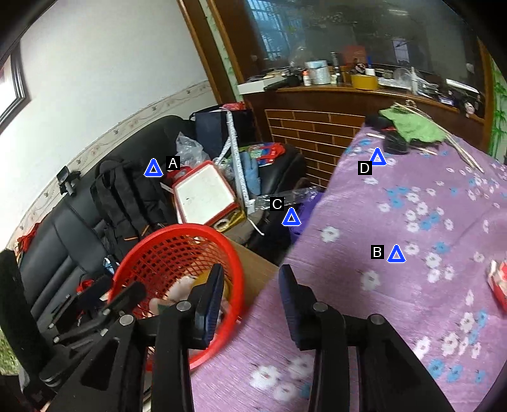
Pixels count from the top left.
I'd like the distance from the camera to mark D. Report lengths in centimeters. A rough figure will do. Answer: 31 cm.
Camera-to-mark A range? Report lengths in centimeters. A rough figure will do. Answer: 94 cm.
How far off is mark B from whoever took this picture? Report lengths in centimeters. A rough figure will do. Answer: 19 cm.
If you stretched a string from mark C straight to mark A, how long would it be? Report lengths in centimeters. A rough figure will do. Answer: 77 cm.
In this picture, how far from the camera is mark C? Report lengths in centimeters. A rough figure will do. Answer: 89 cm.
